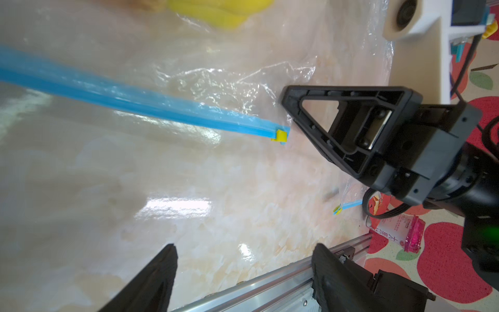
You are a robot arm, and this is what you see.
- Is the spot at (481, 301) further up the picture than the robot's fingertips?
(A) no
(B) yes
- A
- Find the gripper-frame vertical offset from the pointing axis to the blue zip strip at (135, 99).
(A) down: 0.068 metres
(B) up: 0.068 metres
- B
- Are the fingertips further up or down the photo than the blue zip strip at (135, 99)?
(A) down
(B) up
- A
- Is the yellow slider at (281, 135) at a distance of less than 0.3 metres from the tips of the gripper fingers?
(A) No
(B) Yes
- B
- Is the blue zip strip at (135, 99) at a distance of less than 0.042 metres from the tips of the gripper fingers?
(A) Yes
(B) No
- B
